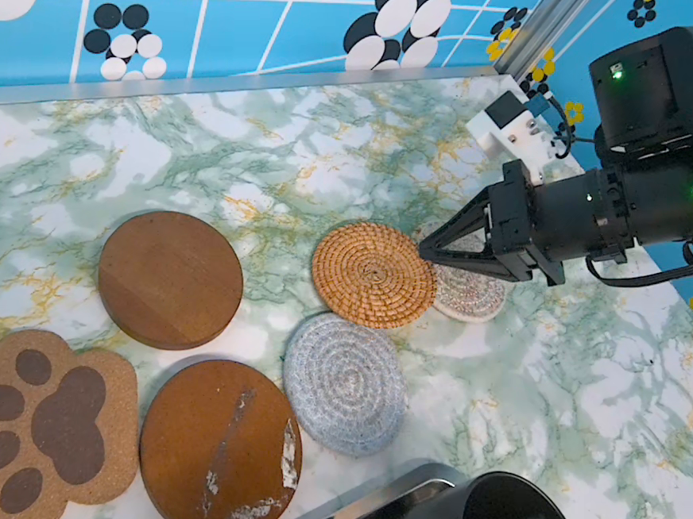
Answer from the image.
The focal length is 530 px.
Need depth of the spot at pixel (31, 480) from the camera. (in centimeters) about 28.9 cm
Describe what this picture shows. A black robotic gripper reaches over a marble-patterned surface with several round mats and discs and a paw-shaped mat on it.
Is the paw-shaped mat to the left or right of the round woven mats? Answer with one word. Left
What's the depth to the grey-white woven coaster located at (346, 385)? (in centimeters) about 41.9 cm
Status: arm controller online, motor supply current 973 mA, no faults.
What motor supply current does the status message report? The reported motor supply current is 973 mA.
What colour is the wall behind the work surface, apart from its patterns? The wall is bright blue.
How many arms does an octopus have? Eight arms
